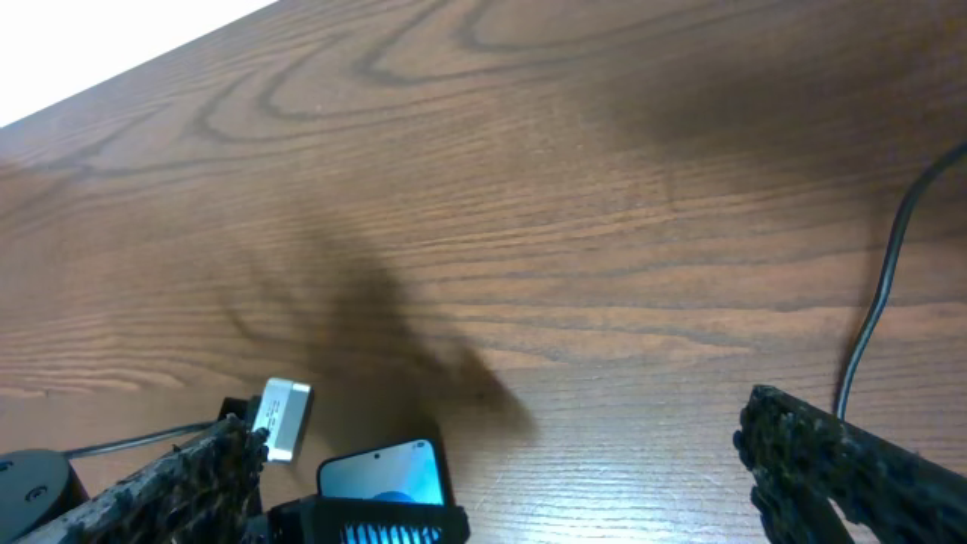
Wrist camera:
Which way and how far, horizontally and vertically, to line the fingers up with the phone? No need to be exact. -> left 6 cm, then down 17 cm
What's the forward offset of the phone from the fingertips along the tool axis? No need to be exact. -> 15 cm
